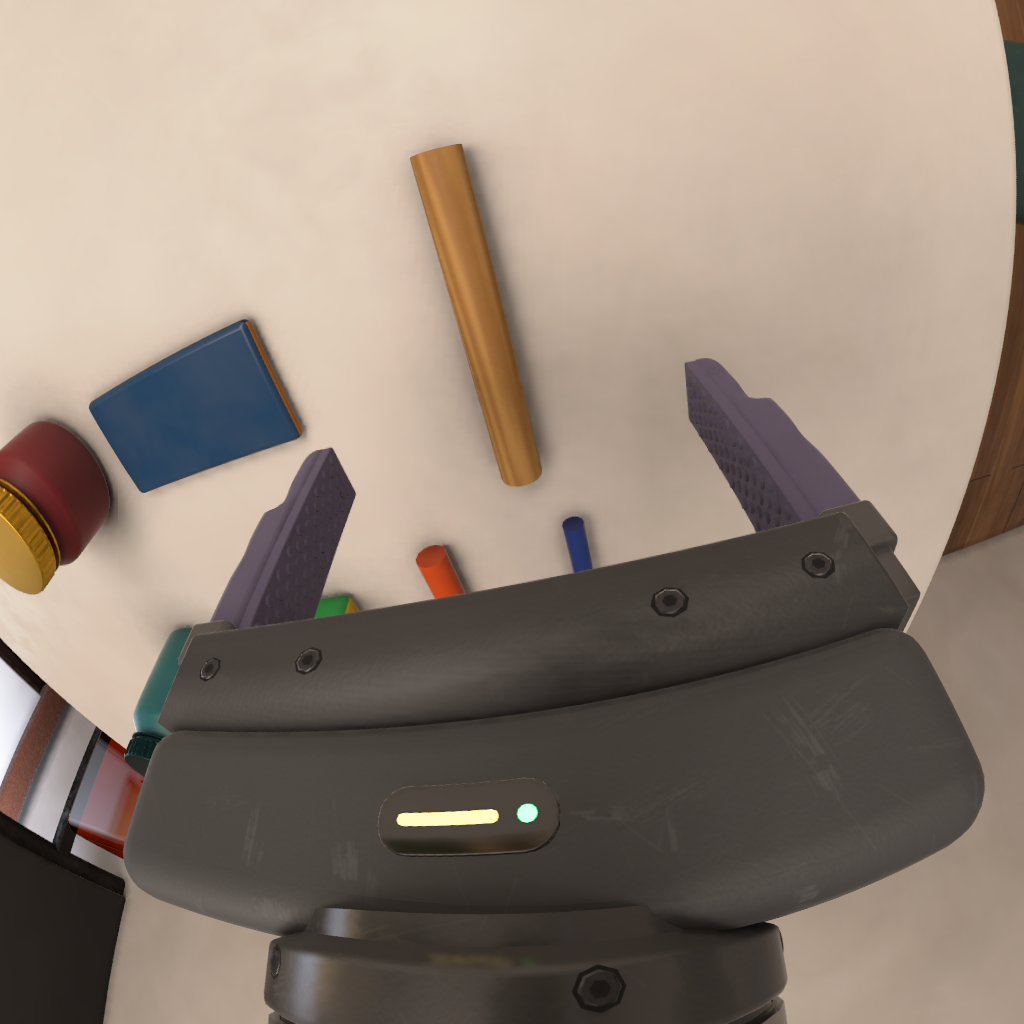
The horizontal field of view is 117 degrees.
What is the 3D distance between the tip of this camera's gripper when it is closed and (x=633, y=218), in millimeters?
109

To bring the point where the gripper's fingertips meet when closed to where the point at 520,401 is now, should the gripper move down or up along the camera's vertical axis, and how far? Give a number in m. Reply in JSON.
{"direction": "up", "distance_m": 0.022}

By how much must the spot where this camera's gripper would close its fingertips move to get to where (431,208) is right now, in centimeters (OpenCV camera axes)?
(-2.8, -8.5, 0.7)

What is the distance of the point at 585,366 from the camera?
0.22m

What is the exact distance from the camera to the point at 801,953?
0.69m

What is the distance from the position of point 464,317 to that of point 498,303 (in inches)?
0.57

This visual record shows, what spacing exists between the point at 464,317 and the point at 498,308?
0.01 m

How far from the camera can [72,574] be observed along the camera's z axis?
0.30 m

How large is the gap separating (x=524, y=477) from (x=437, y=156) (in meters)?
0.14

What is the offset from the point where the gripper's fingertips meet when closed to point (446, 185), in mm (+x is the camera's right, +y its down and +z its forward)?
(-22, -91, 1)

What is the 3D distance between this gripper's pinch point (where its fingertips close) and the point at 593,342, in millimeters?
86

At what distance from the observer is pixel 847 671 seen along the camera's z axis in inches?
1.72

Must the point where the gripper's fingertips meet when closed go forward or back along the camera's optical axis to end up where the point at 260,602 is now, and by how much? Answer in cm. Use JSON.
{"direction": "back", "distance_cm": 5.0}

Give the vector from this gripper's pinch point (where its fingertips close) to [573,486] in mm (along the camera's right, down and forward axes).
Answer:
(33, 12, 108)

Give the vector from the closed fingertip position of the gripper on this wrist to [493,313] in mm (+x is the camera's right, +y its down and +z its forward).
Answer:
(-6, -52, 34)

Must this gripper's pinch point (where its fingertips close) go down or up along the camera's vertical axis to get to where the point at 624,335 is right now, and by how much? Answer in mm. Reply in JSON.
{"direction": "up", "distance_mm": 53}

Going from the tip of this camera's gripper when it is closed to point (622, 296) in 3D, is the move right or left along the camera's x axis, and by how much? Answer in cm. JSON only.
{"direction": "right", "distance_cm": 4.8}

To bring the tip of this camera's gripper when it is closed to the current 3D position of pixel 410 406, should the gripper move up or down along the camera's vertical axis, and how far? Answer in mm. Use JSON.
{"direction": "up", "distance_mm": 24}

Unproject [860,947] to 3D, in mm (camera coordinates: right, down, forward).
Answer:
(803, 1004, 636)

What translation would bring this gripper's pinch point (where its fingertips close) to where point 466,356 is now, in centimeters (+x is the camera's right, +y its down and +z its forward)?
(-1.8, -4.0, 5.1)
